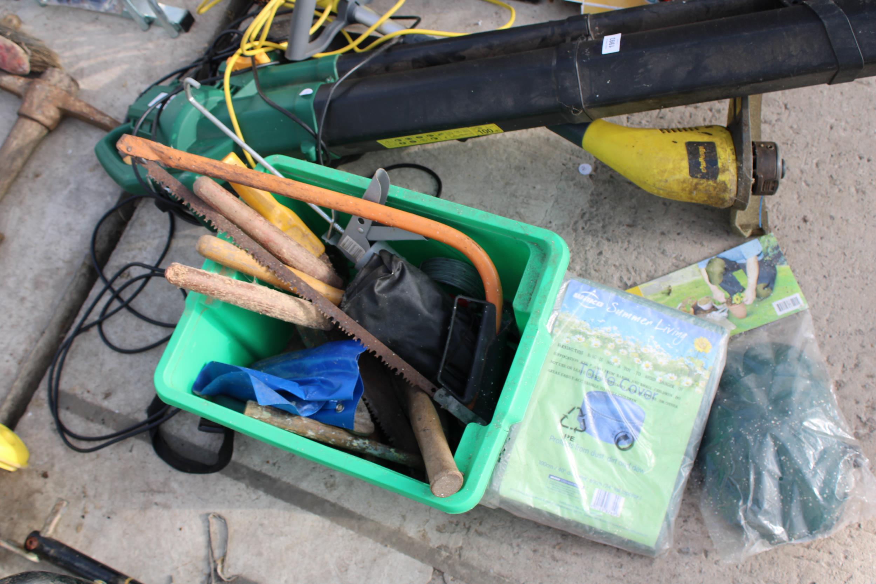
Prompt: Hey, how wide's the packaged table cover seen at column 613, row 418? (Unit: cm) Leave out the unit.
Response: 24.6

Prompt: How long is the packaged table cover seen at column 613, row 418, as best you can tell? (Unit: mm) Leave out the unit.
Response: 350

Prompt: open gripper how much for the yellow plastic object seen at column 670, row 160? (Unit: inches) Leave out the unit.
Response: 4.0

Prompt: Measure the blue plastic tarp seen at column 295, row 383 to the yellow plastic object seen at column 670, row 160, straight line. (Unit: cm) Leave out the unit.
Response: 62.2

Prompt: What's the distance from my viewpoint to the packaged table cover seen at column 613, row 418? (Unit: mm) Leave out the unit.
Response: 980

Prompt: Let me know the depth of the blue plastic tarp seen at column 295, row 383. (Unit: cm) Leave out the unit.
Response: 87.5

